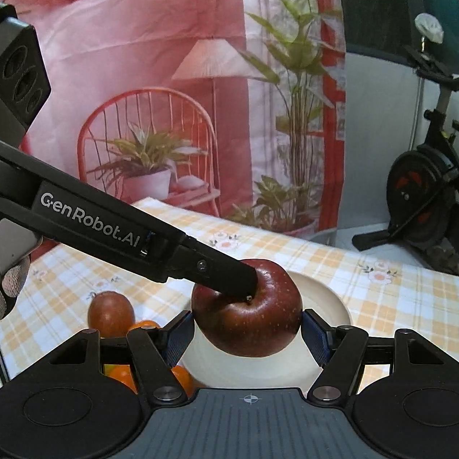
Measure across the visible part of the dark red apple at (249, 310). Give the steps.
Actual size ~ 5.4 cm
Opposite edges: (204, 335), (296, 286)
Size in the image = sqrt((296 - 204)**2 + (335 - 286)**2) = 104 px
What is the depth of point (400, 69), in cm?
105.4
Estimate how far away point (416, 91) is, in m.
1.12
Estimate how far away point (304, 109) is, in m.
0.80
